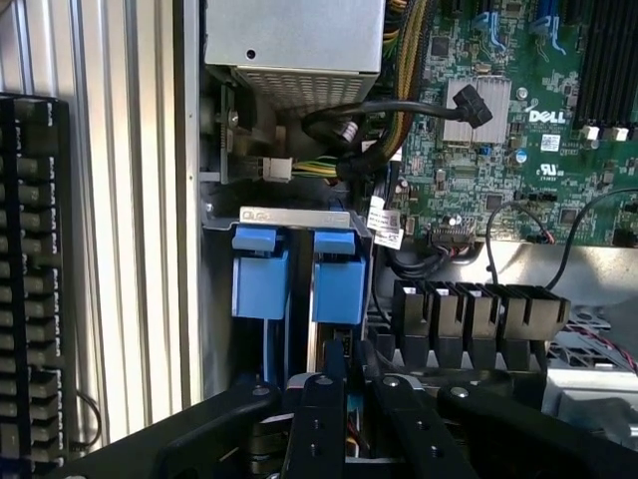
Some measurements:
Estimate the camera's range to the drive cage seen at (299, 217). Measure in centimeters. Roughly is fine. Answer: 16 cm.
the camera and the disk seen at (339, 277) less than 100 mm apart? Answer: Nope.
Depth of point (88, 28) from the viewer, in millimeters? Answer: 294 mm.
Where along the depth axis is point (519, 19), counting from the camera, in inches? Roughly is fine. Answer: 11 in.
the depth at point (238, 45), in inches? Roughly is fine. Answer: 5 in.
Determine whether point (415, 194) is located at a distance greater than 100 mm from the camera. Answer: Yep.
